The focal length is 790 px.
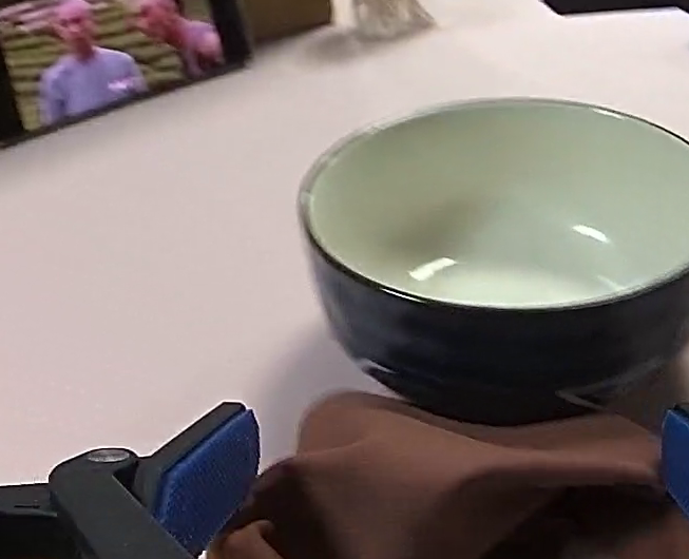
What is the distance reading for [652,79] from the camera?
383 millimetres

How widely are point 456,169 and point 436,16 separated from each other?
30.0 centimetres

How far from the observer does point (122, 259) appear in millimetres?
294

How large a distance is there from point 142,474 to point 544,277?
15.0 centimetres

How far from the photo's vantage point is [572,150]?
0.227 meters

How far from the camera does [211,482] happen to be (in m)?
0.118

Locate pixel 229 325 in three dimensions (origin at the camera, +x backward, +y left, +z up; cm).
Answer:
(-25.5, 3.8, -1.5)

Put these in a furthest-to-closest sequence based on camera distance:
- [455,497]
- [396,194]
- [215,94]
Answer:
[215,94]
[396,194]
[455,497]

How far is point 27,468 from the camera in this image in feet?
0.684

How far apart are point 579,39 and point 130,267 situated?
11.94 inches

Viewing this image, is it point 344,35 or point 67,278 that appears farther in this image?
point 344,35

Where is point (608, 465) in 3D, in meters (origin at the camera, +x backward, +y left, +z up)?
(-0.146, -0.051, -0.038)

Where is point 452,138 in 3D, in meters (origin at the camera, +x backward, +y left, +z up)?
(-0.235, -0.032, 0.043)

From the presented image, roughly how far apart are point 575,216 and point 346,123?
0.166m

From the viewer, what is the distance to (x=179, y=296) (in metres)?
0.271

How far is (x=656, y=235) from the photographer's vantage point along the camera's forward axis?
0.208 meters

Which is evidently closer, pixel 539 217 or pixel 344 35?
pixel 539 217

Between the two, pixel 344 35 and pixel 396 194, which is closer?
pixel 396 194

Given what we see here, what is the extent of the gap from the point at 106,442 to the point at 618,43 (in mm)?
367

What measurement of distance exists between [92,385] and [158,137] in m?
0.179

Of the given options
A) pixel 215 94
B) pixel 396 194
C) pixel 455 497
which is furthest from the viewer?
pixel 215 94

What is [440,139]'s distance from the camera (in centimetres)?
23.4

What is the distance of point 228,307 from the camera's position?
0.262 m
